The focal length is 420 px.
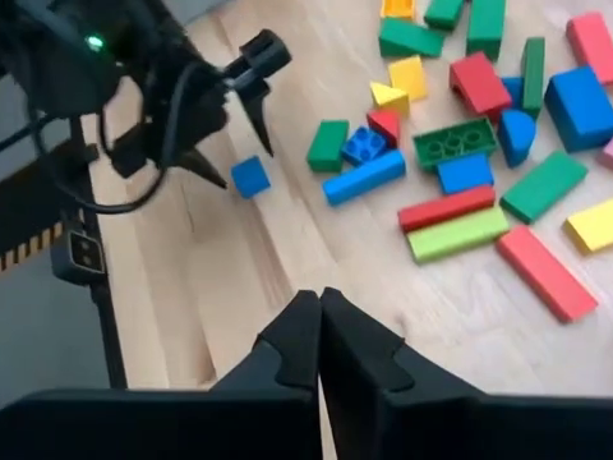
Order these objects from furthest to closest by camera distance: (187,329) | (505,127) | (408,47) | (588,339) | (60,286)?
(60,286), (408,47), (187,329), (505,127), (588,339)

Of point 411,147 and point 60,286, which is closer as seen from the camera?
point 411,147

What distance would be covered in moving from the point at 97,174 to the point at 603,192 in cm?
52.6

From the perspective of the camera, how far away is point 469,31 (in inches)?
15.37

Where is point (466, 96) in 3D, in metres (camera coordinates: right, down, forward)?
(0.140, -0.118, 0.371)

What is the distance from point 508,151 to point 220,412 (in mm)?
372

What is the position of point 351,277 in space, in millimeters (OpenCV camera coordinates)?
(39, 42, 365)

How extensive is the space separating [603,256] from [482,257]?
83 millimetres

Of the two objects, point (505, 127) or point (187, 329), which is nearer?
point (505, 127)

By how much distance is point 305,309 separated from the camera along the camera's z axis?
3.49 inches

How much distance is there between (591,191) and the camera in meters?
0.338

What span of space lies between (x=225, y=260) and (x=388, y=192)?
0.170 meters

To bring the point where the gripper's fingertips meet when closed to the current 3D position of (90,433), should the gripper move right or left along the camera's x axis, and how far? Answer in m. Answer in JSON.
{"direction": "left", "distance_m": 0.022}

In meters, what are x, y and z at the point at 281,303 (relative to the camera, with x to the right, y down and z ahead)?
(-0.023, 0.067, 0.374)

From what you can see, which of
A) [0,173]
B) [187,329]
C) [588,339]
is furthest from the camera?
[0,173]

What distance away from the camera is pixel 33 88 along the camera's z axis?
0.251 m

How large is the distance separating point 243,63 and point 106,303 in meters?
0.285

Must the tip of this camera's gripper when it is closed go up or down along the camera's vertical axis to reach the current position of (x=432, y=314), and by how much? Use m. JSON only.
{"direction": "down", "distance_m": 0.049}

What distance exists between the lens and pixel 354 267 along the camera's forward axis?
1.205 ft

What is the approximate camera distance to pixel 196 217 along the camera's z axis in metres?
0.436

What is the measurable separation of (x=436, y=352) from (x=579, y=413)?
0.309m

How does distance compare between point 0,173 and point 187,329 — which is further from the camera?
point 0,173

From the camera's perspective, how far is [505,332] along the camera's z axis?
1.039 feet

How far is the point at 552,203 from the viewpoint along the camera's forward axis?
1.091ft

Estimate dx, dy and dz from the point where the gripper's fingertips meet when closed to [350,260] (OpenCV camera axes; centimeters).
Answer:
(3.5, 0.8, 26.2)

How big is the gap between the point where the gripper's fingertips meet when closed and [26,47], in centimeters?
24.6

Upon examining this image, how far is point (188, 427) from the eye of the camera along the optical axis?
0.111ft
